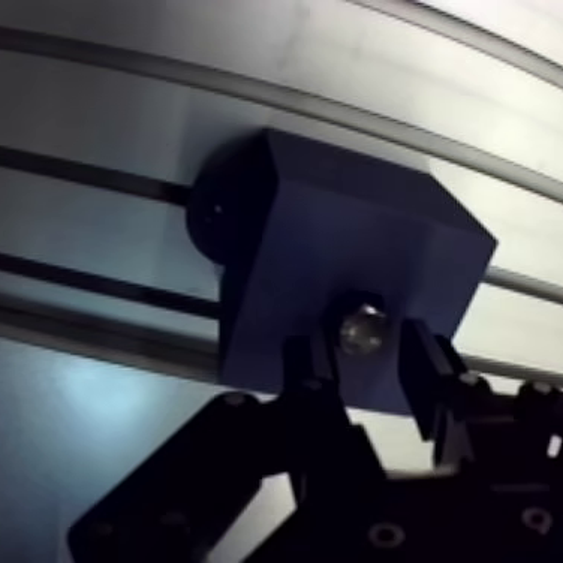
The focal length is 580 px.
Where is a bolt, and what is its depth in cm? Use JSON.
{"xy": [361, 330], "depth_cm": 17.3}
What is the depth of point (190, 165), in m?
0.228
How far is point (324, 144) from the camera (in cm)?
22.0
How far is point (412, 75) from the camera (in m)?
0.215
